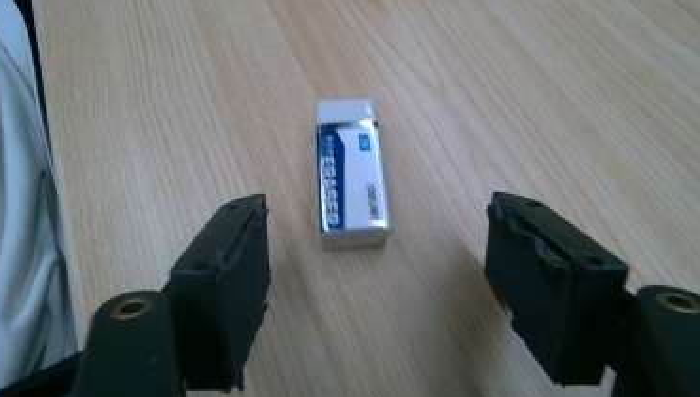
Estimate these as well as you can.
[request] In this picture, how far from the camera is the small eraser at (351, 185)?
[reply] Around 10.6 cm.
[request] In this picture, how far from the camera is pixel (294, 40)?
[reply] Around 14.6 cm.
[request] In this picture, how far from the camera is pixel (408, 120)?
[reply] Around 13.1 cm.
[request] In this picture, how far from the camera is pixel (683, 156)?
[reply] Around 12.6 cm.
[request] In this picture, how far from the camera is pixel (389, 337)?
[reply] Around 10.0 cm.
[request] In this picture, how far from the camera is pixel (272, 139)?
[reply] Around 12.6 cm.
